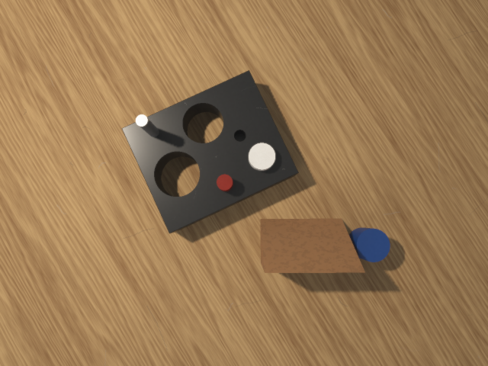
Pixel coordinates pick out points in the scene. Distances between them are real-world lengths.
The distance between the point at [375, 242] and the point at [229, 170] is 13.5 centimetres.
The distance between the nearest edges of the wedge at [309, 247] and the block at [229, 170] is 2.2 centimetres.
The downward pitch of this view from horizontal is 85°.
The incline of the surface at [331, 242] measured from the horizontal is 60°.
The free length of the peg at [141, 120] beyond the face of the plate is 4.2 centimetres.
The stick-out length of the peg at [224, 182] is 1.6 centimetres.
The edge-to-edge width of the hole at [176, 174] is 3.8 centimetres.
